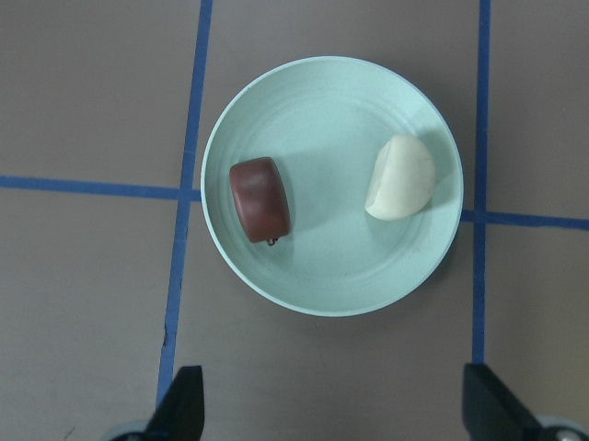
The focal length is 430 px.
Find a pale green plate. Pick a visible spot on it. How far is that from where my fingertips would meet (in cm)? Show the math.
Where the fingertips would meet: at (329, 374), depth ≈ 16.0 cm
Pale green plate: at (322, 114), depth ≈ 34.9 cm
Forward = object depth - fingertip depth = 34.9 - 16.0 = 18.9 cm
Right of the fingertips ≈ 0.8 cm
Down from the fingertips ≈ -14.5 cm
Distance = √(forward² + right² + down²) = √(18.9² + 0.8² + (-14.5)²) = 23.8 cm
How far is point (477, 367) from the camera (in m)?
0.139
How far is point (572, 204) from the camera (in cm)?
35.2
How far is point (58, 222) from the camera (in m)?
0.337
